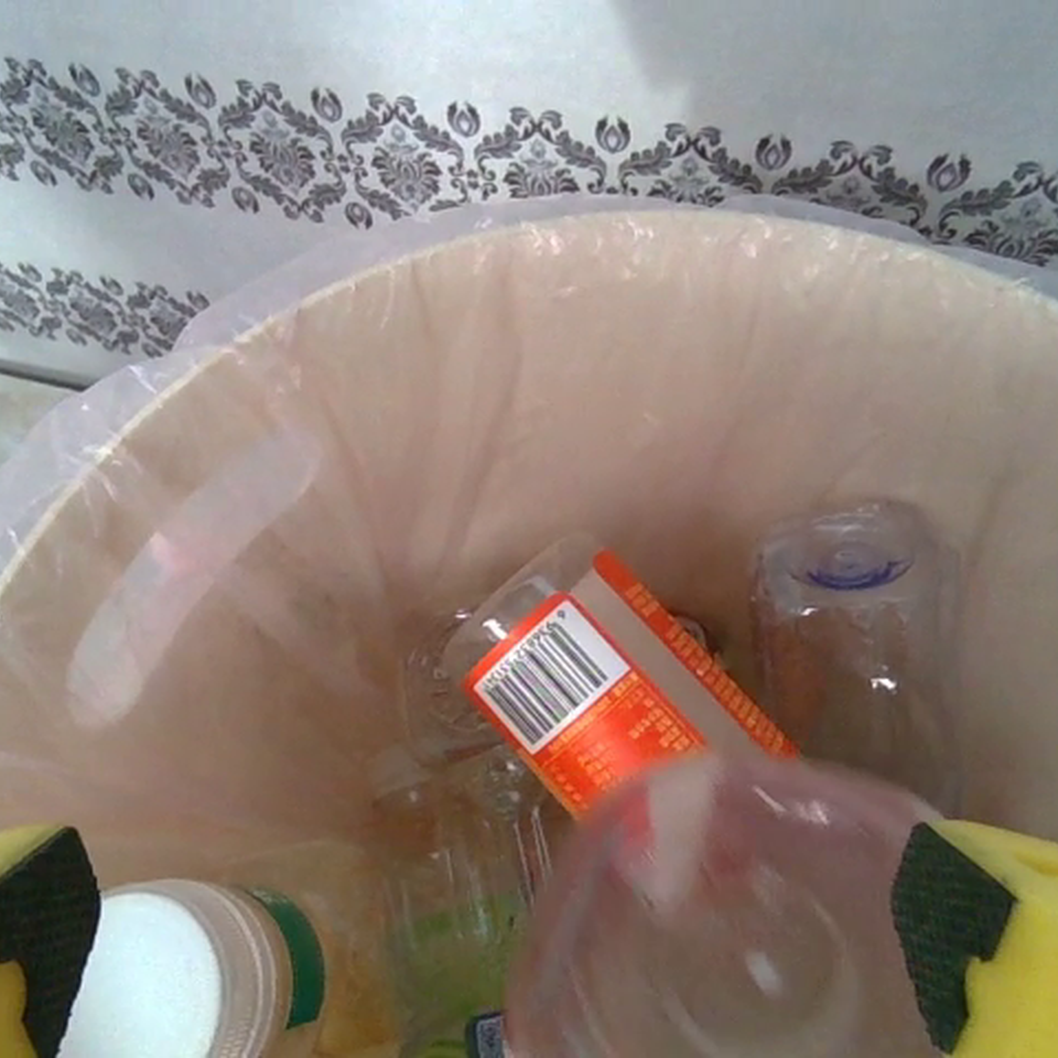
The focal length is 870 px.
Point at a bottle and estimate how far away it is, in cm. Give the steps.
Location: (851, 585)
Opposite edges: (762, 662), (945, 658)
Size in the image = √((945 - 762)² + (662 - 658)²) = 183 px
Actual size ≈ 5.0 cm
Depth = focal length × actual size / size in the image = 870 × 5.0 / 183 = 23.8 cm
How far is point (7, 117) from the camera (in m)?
0.416
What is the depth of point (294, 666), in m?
0.262
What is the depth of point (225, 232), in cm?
43.9
